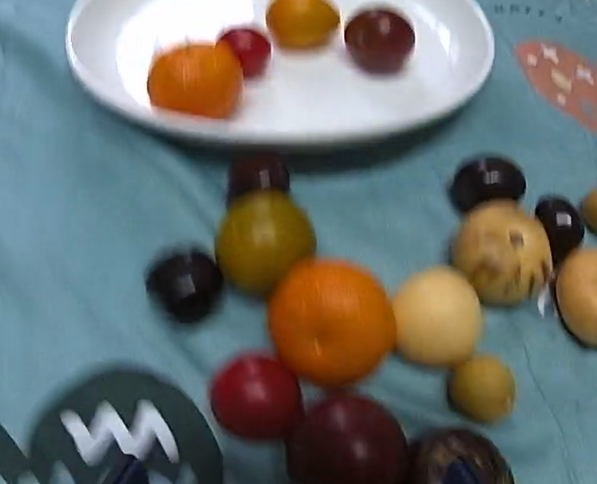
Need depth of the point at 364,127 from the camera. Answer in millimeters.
208

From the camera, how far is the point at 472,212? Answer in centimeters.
20

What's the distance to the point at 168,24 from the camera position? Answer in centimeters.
30

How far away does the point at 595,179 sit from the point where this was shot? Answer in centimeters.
26

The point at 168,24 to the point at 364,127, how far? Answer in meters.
0.17

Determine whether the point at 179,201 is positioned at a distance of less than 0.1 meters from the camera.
no

